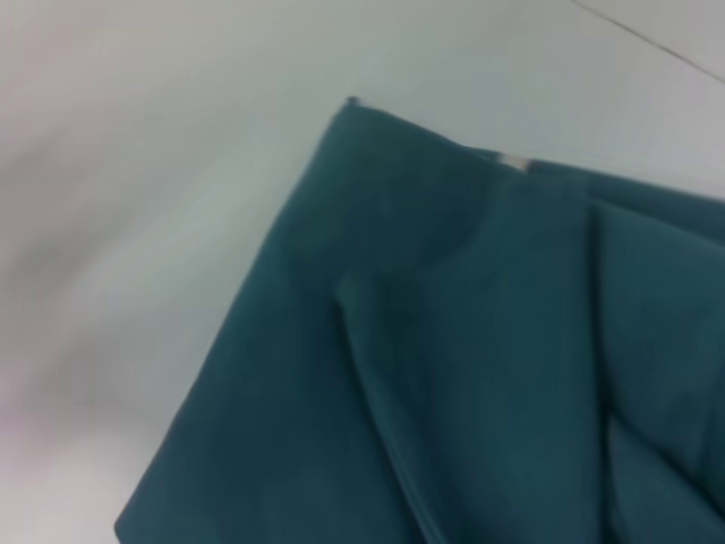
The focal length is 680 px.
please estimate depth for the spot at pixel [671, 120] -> Close to 33.1 centimeters.
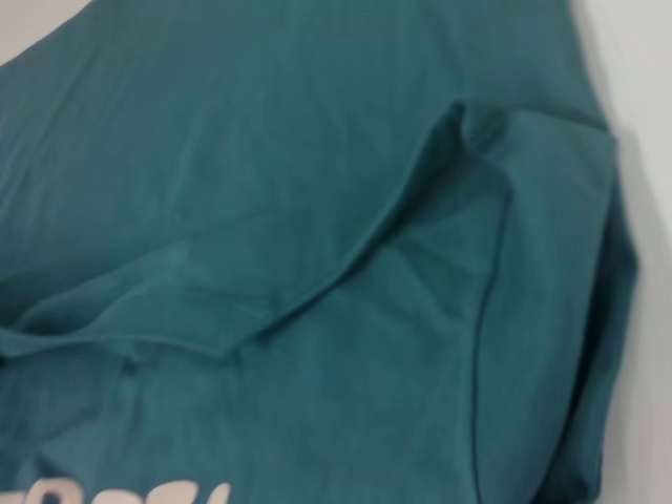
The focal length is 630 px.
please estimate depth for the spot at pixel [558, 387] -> Close to 23.2 centimeters.
